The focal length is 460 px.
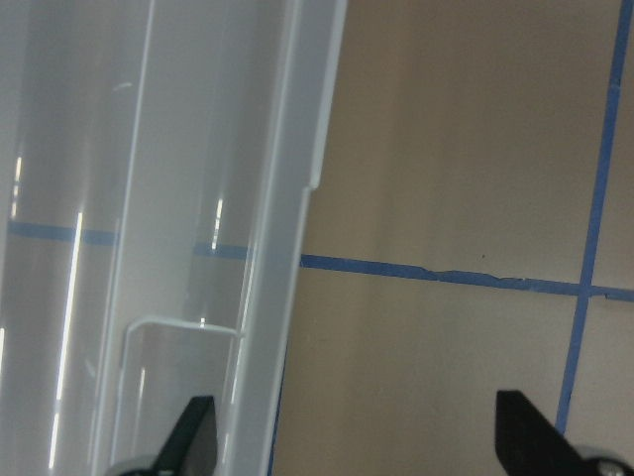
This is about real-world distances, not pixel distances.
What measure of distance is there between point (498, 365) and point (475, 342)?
29 mm

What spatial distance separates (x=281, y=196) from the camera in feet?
1.14

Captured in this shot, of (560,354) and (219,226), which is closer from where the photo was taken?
(219,226)

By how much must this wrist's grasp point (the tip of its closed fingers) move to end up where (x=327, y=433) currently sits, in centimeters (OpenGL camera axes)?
(-0.5, -9.9, -21.0)

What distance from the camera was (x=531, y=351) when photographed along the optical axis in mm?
377

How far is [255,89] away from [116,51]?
101 mm

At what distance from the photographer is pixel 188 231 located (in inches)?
13.57

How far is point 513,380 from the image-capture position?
37.8 centimetres

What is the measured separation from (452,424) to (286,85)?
299mm

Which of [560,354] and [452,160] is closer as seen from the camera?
[452,160]

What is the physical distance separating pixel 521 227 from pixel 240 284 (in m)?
0.23

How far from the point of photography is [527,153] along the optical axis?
0.36 m

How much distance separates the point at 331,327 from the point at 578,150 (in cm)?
23.9

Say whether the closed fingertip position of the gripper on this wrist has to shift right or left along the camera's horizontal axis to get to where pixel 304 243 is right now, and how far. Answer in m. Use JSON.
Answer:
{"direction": "left", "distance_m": 0.023}

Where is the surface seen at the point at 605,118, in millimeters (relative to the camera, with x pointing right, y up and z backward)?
(226, 94, -361)

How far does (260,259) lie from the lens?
351mm

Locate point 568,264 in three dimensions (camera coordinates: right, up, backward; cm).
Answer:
(20.1, -2.1, -37.1)

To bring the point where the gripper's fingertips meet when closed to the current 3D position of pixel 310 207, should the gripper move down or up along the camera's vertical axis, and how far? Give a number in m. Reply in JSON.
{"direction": "up", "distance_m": 0.081}

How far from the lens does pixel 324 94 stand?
342 millimetres

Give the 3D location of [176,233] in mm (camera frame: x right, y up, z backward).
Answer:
(-106, 3, -344)

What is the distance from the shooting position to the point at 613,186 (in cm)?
36.8

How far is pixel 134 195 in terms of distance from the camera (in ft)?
1.11

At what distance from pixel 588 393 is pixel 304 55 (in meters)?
0.36

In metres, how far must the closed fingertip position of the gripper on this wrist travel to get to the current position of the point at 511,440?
0.05
